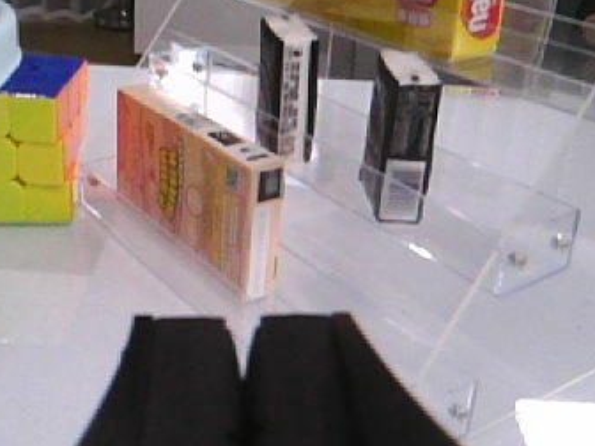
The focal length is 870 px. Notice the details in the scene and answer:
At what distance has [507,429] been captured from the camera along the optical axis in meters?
0.433

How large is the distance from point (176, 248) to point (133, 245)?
2.8cm

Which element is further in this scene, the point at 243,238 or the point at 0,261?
the point at 0,261

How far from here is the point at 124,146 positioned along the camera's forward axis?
0.576m

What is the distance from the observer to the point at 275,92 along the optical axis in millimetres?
491

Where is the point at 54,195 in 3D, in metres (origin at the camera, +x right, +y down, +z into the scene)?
(-0.159, -0.017, 0.559)

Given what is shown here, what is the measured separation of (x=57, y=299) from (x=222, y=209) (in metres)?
0.106

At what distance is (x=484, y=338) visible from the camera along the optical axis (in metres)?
0.502

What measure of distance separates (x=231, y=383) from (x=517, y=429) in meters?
0.362

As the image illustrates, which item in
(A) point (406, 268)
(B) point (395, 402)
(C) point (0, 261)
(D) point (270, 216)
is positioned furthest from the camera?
(A) point (406, 268)

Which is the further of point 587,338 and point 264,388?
point 587,338

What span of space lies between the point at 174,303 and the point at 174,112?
118mm

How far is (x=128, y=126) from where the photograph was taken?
0.567m

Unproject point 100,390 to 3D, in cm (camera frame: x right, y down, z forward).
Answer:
(-9.6, 8.1, 42.7)

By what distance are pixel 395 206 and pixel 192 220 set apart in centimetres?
14.4

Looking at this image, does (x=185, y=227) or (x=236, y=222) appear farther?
(x=185, y=227)

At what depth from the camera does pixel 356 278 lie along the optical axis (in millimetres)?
546

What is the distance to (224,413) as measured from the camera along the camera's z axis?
9.3cm

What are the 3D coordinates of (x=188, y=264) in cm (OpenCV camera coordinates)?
(-6.7, 2.6, 53.8)

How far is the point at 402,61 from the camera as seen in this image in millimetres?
439

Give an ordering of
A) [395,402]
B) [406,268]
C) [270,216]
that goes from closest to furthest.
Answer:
1. [395,402]
2. [270,216]
3. [406,268]

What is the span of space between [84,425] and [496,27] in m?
0.292

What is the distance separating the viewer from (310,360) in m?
0.105
